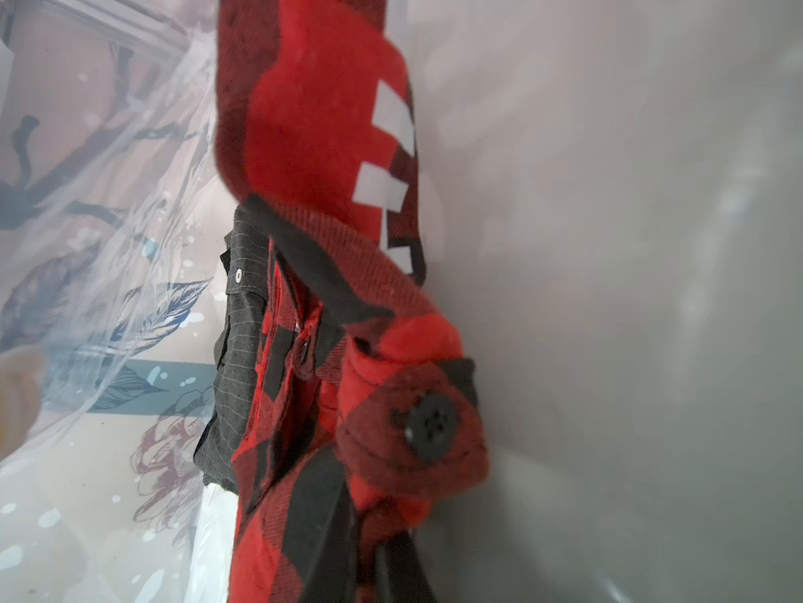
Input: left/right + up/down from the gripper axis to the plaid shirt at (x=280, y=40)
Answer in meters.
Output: Left by 0.016 meters; up by 0.100 meters
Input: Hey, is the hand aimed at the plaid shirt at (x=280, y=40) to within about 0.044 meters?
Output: No
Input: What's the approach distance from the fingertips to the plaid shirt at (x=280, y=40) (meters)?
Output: 0.017 meters
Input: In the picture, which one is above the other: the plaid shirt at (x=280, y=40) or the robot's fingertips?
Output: The plaid shirt at (x=280, y=40)
